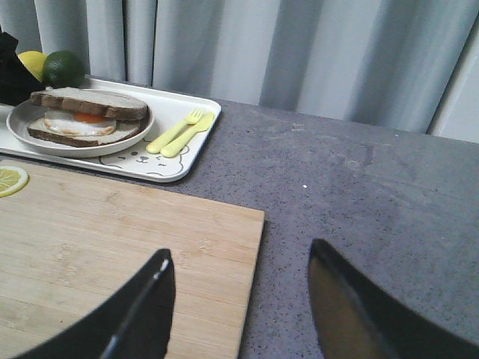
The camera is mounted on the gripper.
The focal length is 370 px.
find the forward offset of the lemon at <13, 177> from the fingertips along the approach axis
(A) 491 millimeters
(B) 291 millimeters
B
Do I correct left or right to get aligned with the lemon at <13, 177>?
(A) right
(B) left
B
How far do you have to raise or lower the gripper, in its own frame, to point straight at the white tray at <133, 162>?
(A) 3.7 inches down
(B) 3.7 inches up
A
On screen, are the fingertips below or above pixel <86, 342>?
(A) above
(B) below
A
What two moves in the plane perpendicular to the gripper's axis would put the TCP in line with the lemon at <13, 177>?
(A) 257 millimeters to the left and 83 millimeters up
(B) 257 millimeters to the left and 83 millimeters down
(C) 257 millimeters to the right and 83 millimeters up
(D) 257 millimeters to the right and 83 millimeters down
B
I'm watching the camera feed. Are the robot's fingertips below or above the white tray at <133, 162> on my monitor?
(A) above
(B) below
B
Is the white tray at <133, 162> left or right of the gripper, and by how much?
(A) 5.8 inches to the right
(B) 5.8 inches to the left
B
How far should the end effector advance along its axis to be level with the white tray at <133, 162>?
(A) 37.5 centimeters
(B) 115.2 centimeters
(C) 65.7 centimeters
A
